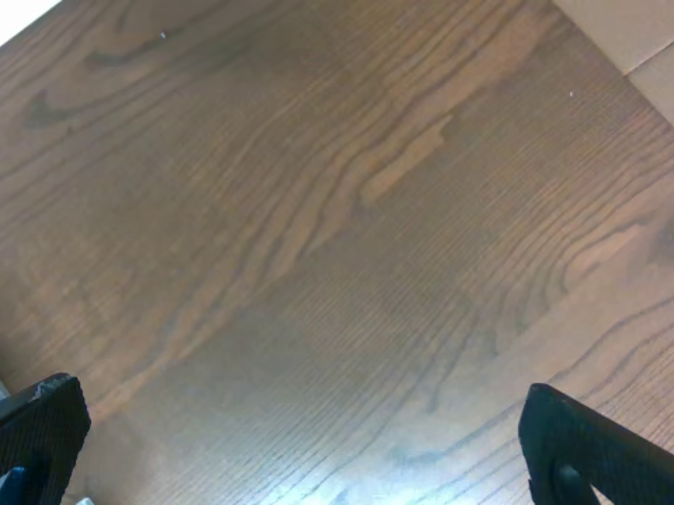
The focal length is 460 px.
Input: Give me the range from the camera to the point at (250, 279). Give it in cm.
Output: Around 41.2 cm.
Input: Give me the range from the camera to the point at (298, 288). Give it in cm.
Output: Around 41.4 cm.
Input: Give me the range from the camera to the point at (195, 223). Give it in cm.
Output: Around 41.3 cm.
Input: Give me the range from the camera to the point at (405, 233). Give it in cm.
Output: Around 42.6 cm.
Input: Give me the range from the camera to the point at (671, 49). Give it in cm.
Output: Around 46.2 cm.
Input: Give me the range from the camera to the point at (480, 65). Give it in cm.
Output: Around 44.8 cm.
